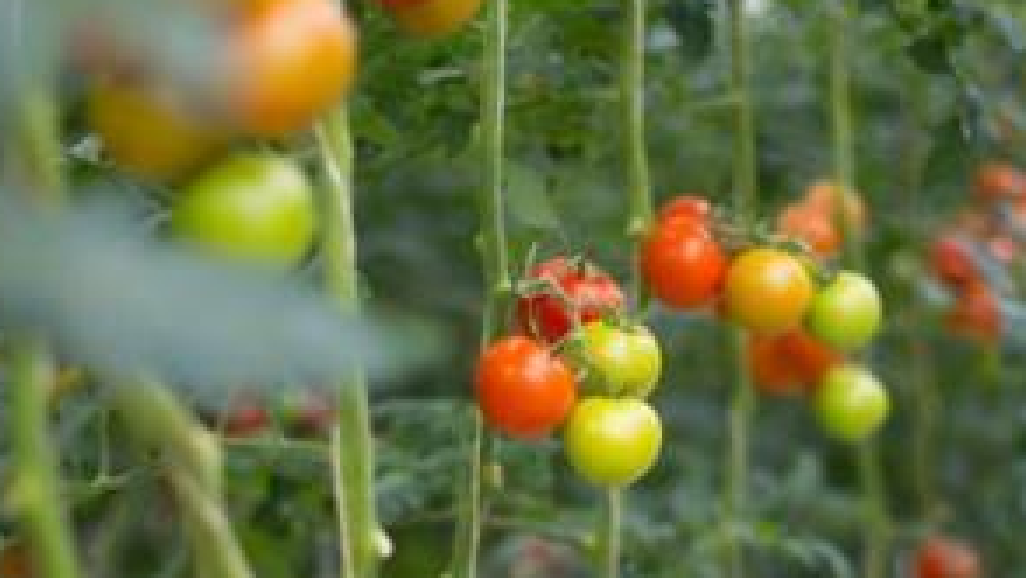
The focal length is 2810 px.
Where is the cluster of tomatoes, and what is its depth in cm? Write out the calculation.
Pixel: (989, 239)
Endpoints: (950, 331), (1020, 173)
Apparent span = √((1020 − 950)² + (331 − 173)²) = 173 px
Physical span ≈ 17.0 cm
Depth = focal length × physical span ÷ apparent span = 2810 × 17.0 ÷ 173 = 276.1 cm
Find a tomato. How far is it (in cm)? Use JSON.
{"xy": [288, 57], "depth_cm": 108.4}
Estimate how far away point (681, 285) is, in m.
1.84
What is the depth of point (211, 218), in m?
1.15
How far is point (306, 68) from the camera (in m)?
1.09
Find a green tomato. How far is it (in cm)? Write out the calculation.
Pixel: (250, 211)
Endpoints: (176, 208), (313, 211)
Apparent span = √((313 − 176)² + (211 − 208)²) = 137 px
Physical span ≈ 5.6 cm
Depth = focal length × physical span ÷ apparent span = 2810 × 5.6 ÷ 137 = 114.9 cm
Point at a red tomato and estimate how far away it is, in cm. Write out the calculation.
Pixel: (569, 299)
Endpoints: (520, 310), (618, 285)
Apparent span = √((618 − 520)² + (310 − 285)²) = 101 px
Physical span ≈ 6.0 cm
Depth = focal length × physical span ÷ apparent span = 2810 × 6.0 ÷ 101 = 166.9 cm
